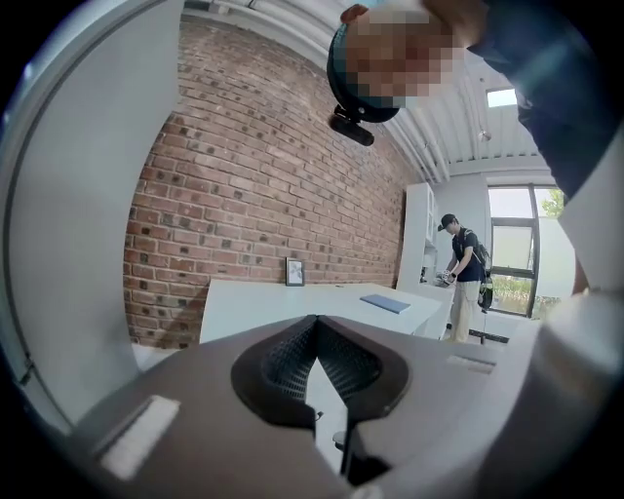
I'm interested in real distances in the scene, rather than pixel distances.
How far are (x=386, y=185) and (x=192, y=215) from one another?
157.2cm

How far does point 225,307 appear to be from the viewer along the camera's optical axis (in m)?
0.369

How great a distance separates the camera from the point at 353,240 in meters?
1.086

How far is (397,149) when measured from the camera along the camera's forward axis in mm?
1517

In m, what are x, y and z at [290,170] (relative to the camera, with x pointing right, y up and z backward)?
(-0.136, 0.417, -0.747)

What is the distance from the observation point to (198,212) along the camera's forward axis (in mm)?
518

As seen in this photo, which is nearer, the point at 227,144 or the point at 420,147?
the point at 227,144

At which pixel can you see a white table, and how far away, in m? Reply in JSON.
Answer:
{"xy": [321, 302], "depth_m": 0.581}

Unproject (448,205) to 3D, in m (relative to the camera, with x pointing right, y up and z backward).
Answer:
(2.291, 0.709, -1.979)

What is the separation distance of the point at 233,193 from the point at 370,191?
3.481 ft

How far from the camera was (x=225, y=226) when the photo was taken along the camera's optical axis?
590 mm

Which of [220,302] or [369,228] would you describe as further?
[369,228]

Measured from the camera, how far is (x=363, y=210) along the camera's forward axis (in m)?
1.134

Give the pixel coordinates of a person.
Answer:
(469,284)

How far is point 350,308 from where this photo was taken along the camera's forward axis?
0.556 m

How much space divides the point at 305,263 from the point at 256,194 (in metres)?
0.460

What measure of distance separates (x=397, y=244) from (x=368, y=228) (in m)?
0.628

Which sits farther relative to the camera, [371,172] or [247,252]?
[371,172]

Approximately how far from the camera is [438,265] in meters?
1.978
